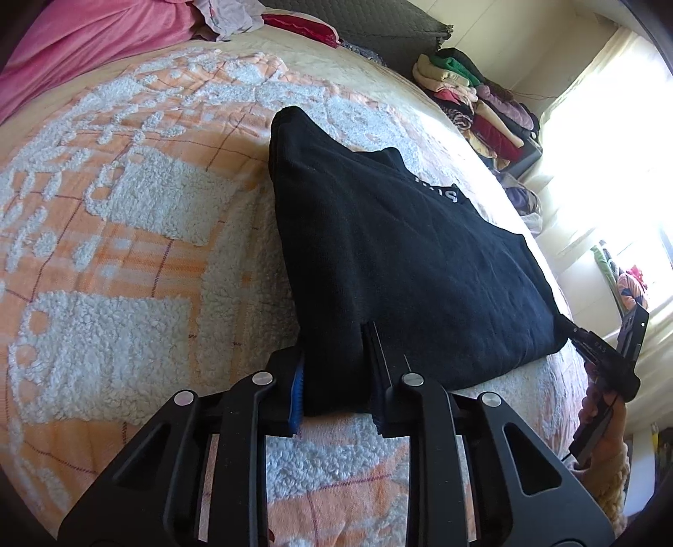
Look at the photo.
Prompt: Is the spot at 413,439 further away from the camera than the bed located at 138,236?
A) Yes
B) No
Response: B

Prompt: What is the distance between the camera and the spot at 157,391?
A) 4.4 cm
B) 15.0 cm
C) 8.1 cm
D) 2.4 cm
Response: C

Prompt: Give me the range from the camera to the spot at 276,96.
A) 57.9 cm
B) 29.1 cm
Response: B

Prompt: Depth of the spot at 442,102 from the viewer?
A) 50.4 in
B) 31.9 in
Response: A

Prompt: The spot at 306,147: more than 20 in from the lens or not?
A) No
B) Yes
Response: A

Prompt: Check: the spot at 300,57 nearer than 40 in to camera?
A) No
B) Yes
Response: B

